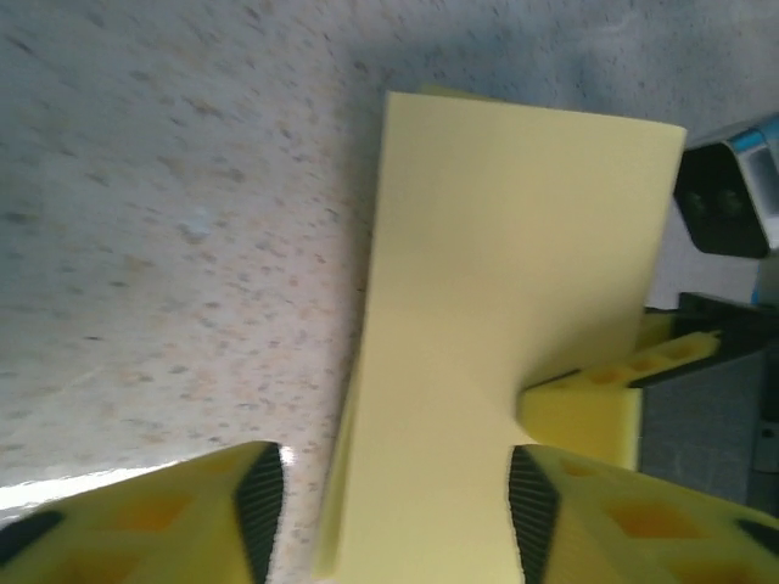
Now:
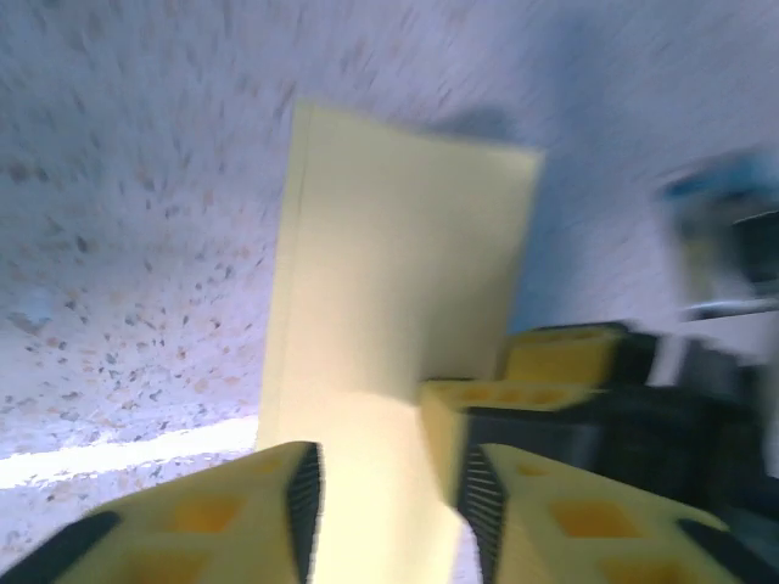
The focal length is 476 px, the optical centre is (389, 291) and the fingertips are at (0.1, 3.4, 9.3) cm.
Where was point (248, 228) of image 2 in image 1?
[352, 182]
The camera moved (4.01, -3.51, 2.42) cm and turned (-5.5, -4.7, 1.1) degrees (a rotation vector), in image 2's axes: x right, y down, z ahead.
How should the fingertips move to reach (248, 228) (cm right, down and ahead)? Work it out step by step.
Match in image 1: (352, 182)
Lens distortion: small
Without the rotation = (352, 182) rotated by (5.5, 4.7, -1.1) degrees = (388, 133)
Shift in x = 388 - 248 = 140 px
Pixels from centre = 388 - 389 = -1 px
Depth = (focal length * move right - pixels from centre * move ahead) / shift = (476 * 4.01 - (-1) * 2.42) / 140 = (1908.76 - (-2.42)) / 140 = 1911.18 / 140 = 13.7 cm
Right of the camera = (x - centre x) * depth / focal length = (248 - 389) * 13.7 / 476 = -4.1 cm
Down from the camera = (y - centre y) * depth / focal length = (228 - 291) * 13.7 / 476 = -1.8 cm
From the fingertips = (right, down, depth) - fingertips = (-4.1, -1.8, 13.7) - (0.1, 3.4, 9.3) = (-4.2, -5.2, 4.4) cm
Between the fingers? no
